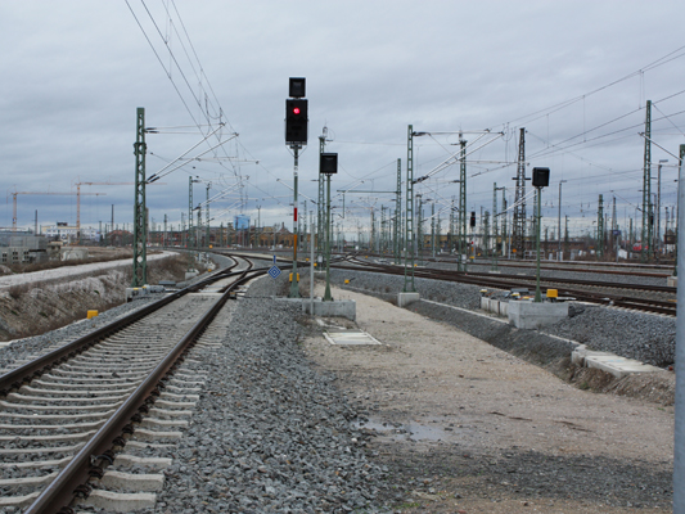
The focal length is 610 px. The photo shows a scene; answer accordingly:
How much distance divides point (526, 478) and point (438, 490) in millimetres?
1036

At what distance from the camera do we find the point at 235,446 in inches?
240

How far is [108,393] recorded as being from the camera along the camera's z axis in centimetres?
797

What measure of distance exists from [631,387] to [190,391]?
8.12 metres

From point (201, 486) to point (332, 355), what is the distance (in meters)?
9.54

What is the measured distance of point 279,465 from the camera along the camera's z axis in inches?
230

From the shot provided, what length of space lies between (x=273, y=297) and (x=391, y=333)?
6.14 m

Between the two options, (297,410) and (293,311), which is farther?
(293,311)

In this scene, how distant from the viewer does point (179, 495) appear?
4.75m

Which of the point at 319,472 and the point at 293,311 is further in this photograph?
the point at 293,311

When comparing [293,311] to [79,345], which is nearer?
[79,345]

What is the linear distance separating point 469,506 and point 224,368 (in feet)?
18.0

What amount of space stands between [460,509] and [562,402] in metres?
5.80

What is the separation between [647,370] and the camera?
11.9 metres

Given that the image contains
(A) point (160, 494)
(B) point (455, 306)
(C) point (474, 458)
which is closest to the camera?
(A) point (160, 494)

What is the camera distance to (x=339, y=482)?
573 centimetres

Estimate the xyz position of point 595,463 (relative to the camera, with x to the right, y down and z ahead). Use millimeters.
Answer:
(2905, 2368, 6996)

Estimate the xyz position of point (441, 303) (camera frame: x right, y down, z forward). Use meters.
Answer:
(4.52, 2.15, 27.73)

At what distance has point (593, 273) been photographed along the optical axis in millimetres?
37660

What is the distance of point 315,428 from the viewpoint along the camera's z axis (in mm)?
7523

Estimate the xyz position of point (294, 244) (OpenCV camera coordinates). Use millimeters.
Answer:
(-1755, -447, 22287)

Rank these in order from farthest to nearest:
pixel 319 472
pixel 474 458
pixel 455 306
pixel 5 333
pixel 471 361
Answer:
1. pixel 455 306
2. pixel 5 333
3. pixel 471 361
4. pixel 474 458
5. pixel 319 472

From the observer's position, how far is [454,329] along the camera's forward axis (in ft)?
73.3
